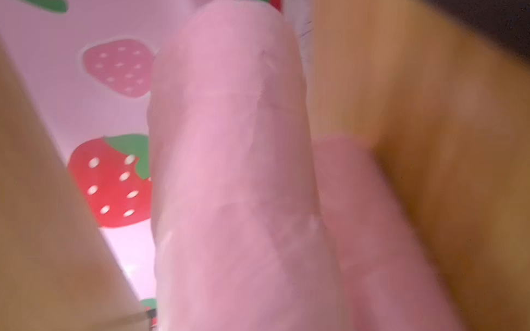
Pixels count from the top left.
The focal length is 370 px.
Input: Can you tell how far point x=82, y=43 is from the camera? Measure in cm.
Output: 31.7cm.
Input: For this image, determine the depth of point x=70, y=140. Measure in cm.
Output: 38.9cm.
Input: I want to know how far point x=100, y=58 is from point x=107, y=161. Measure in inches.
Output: 5.3in.
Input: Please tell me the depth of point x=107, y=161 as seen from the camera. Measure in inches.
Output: 16.7in.
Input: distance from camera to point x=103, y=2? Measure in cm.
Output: 29.5cm.
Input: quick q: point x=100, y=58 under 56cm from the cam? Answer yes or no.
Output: Yes.
